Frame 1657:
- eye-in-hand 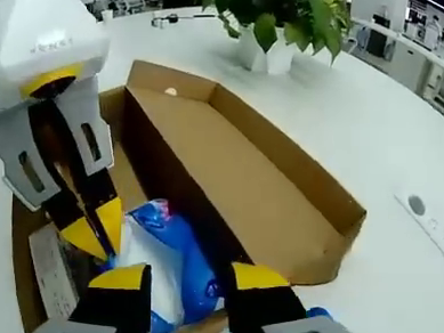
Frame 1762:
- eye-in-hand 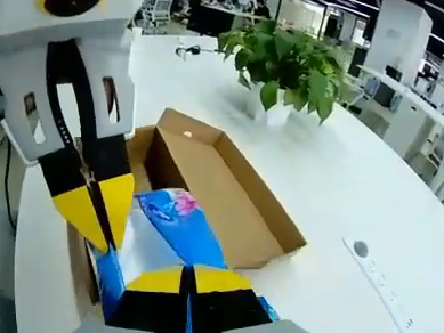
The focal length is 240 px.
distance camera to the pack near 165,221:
15 cm
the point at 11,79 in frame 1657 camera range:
5 cm
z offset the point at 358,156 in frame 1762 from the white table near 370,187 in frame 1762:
11 cm
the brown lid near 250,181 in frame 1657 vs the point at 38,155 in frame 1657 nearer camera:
the point at 38,155 in frame 1657
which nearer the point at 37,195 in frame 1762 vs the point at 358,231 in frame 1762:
the point at 37,195 in frame 1762
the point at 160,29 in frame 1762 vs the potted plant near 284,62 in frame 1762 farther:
the point at 160,29 in frame 1762
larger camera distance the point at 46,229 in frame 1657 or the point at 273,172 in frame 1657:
the point at 273,172 in frame 1657
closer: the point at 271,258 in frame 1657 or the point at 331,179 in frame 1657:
the point at 271,258 in frame 1657
